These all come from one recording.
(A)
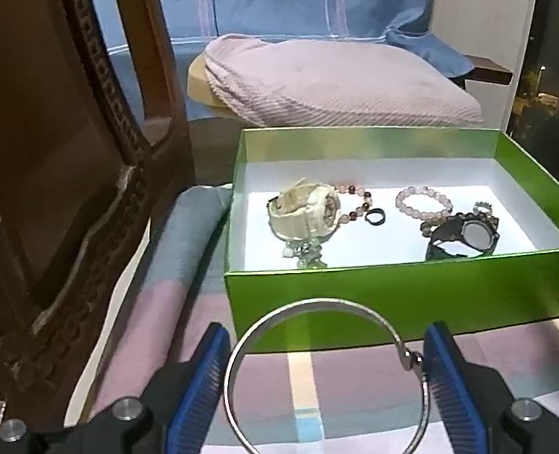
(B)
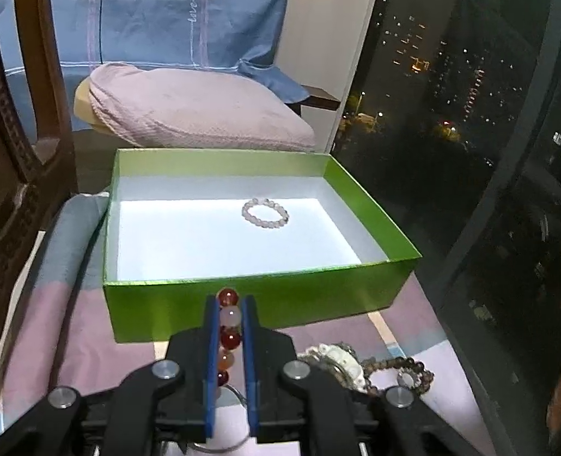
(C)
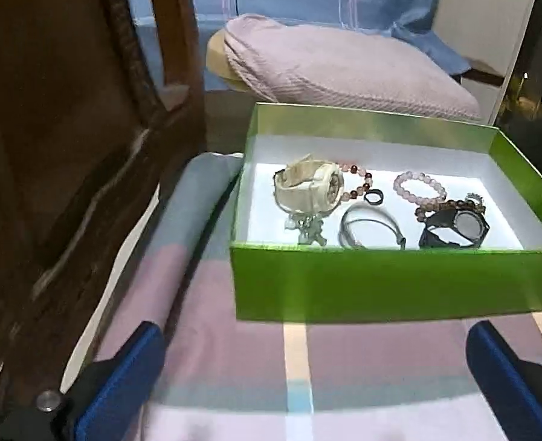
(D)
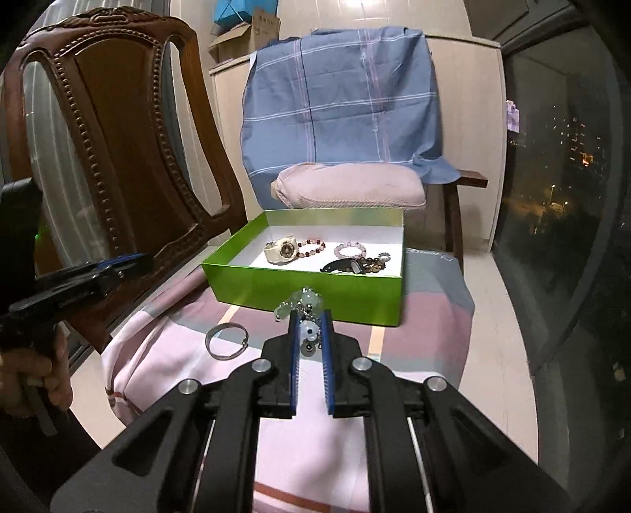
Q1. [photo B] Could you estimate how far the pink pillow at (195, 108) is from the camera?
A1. It's about 467mm away.

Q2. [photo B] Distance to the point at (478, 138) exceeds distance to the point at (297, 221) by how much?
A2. Just about 350mm.

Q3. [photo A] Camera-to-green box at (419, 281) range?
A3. It's roughly 232mm from the lens.

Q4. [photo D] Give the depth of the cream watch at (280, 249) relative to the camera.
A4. Maybe 419mm.

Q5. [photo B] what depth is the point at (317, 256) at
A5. 383mm or so.

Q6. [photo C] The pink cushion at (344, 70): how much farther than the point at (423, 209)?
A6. Something like 96mm.

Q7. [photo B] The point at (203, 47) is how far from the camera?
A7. The depth is 916mm.

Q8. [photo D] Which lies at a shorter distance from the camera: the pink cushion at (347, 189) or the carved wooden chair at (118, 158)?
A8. The carved wooden chair, I think.

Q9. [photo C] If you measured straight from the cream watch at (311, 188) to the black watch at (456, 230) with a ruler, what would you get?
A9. 142mm or so.

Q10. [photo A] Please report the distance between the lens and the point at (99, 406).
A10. Around 187mm.

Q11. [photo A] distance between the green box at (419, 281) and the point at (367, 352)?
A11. Best guess: 65mm.

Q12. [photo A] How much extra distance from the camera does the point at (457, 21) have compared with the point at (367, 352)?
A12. Estimated 733mm.

